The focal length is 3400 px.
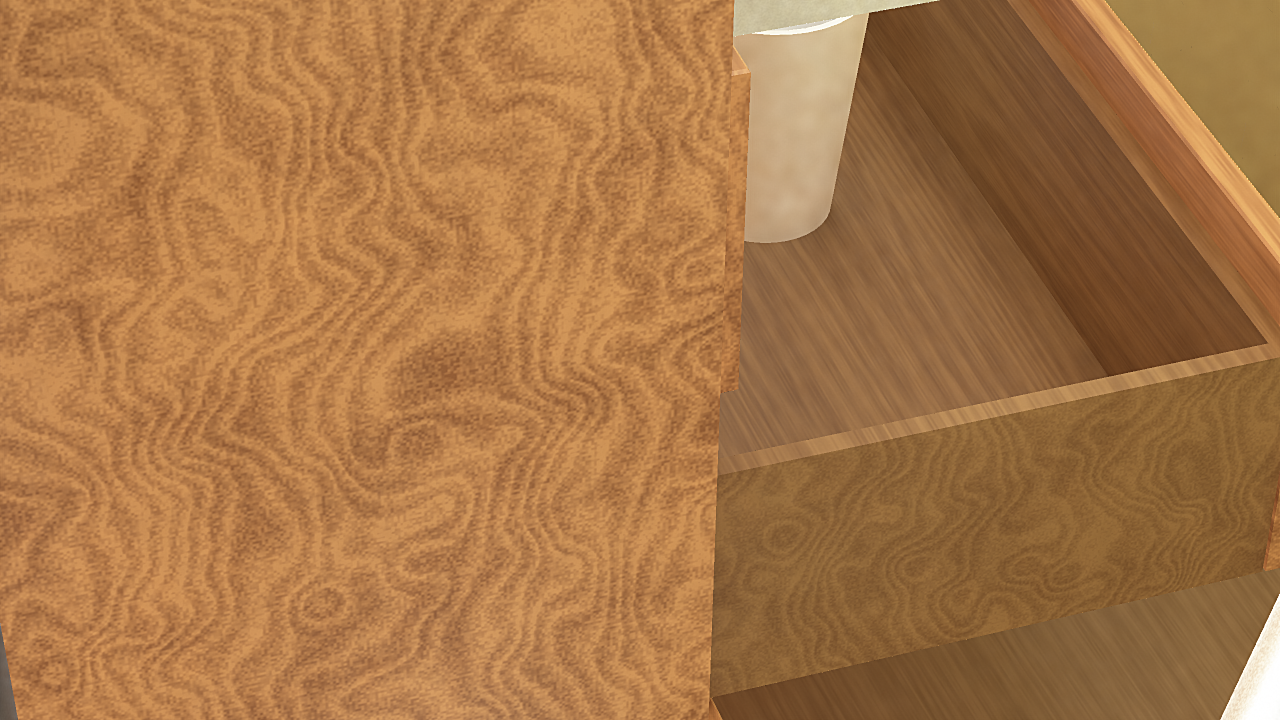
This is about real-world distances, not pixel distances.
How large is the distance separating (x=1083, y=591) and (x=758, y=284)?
0.706ft

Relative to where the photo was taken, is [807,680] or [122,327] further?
[807,680]

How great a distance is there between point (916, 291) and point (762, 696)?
0.582 ft

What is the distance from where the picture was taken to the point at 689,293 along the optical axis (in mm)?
1033

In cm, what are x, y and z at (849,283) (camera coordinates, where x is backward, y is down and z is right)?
(-134.8, -3.0, 8.3)

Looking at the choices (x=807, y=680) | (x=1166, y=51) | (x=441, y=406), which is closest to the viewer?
(x=441, y=406)

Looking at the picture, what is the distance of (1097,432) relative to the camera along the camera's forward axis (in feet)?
3.780

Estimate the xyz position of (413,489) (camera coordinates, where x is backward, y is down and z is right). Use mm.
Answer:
(-1045, 40, -70)

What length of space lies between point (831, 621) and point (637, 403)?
152mm

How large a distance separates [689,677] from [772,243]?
28.0cm

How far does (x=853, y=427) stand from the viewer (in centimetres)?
127.9

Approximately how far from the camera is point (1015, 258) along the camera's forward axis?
4.471 feet

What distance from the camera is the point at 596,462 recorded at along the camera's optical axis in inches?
41.86

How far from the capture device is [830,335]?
4.339 ft

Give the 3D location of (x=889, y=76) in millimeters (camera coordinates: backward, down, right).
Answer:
(-1462, -122, 107)

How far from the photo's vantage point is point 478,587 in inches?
42.51

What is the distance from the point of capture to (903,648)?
1187mm

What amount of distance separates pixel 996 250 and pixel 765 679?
26.6 cm

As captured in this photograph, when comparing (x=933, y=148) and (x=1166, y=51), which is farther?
(x=1166, y=51)

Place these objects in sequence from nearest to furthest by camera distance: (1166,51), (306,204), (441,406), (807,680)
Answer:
(306,204) → (441,406) → (807,680) → (1166,51)

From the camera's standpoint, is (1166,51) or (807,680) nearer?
(807,680)

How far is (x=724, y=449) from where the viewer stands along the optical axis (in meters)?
1.268

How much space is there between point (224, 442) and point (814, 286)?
392 millimetres
